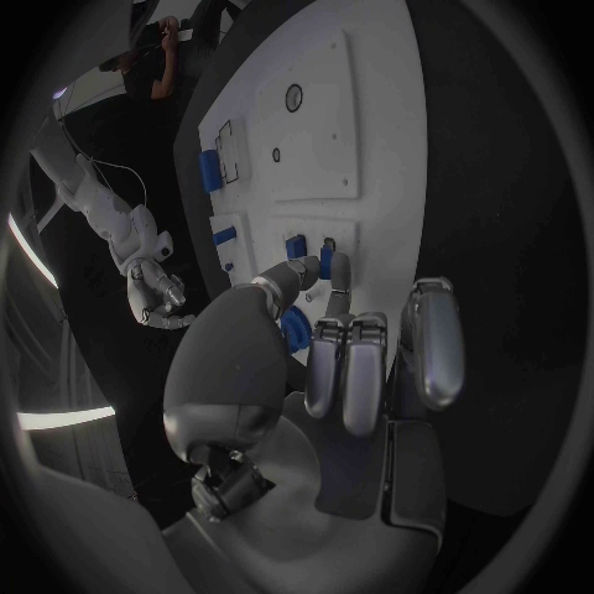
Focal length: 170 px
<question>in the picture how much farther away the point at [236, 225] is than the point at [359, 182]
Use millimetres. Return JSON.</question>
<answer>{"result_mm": 142}</answer>
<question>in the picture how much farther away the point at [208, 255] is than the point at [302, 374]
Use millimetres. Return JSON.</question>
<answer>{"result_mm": 148}</answer>
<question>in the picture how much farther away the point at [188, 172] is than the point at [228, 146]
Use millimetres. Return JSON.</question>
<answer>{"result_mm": 198}</answer>
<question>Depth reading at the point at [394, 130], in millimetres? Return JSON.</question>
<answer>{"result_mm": 82}</answer>
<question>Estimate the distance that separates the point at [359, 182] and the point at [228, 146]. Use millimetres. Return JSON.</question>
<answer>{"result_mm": 183}</answer>
